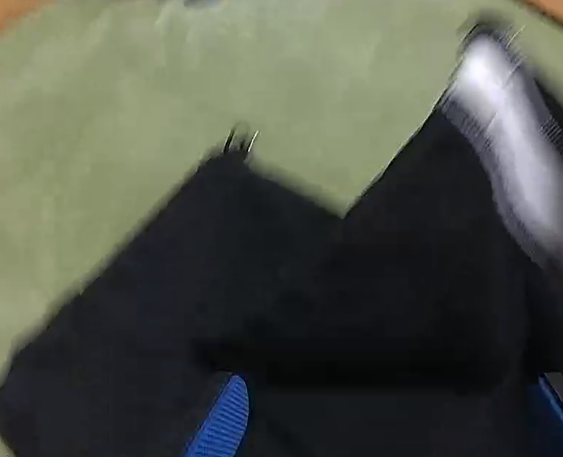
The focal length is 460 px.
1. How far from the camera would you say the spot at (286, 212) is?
10.5 inches, roughly.
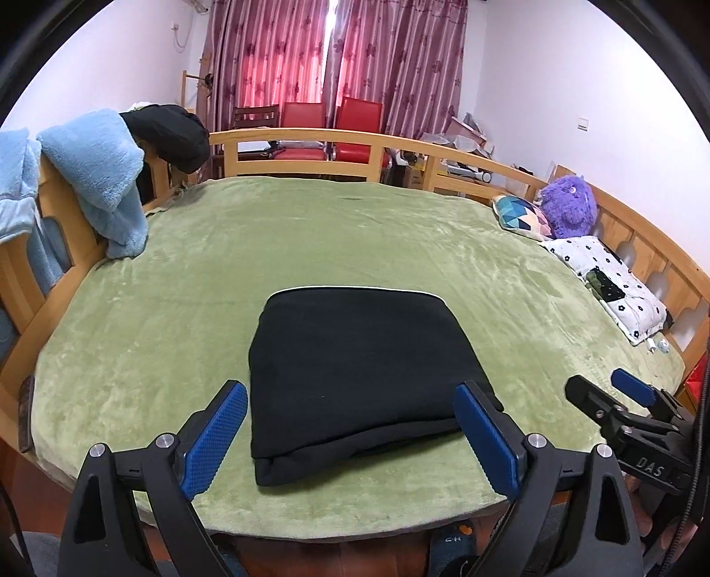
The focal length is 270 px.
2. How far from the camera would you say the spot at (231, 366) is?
14.8 inches, roughly.
